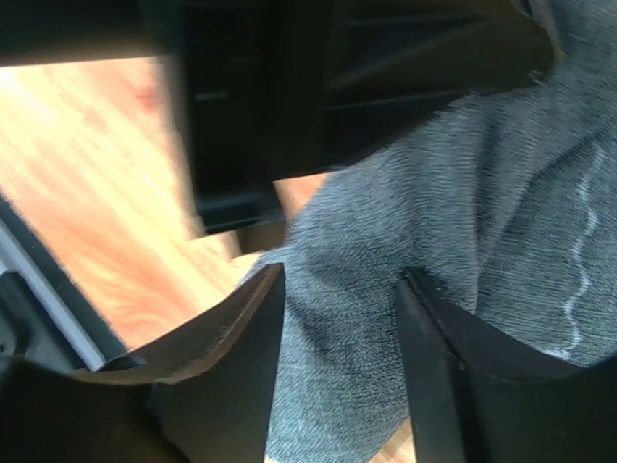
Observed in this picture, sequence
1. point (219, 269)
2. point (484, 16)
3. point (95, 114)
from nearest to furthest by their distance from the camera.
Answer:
1. point (484, 16)
2. point (219, 269)
3. point (95, 114)

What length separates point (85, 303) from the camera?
0.282m

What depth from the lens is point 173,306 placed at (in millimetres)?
239

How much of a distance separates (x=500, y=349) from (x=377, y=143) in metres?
0.049

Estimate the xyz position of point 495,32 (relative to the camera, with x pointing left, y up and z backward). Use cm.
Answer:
(-4.2, 4.4, -10.0)

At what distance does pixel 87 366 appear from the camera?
28.2 cm

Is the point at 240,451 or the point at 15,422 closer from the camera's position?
the point at 15,422

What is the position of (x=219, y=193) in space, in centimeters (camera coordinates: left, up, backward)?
(1.3, 0.6, -7.2)

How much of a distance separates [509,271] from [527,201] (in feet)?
0.077

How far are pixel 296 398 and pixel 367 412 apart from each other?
23mm

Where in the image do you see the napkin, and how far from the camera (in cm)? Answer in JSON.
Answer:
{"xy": [536, 217], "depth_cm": 14.5}

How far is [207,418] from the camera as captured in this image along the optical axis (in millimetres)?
76

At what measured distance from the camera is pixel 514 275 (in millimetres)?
148

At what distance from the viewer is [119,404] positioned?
48 mm

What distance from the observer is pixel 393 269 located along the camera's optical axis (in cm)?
14.0

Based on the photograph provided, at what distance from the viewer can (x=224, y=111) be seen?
0.061 metres

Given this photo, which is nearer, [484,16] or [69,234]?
[484,16]

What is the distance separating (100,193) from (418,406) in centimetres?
22.0
